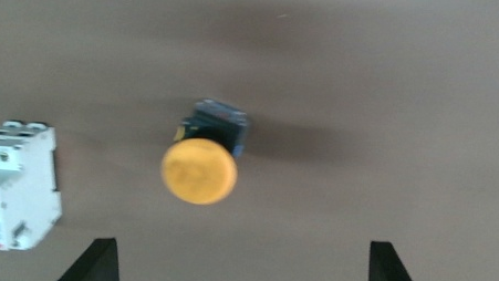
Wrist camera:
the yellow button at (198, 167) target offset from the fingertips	Left: 3.0 cm, up: 1.4 cm, forward: 7.0 cm.
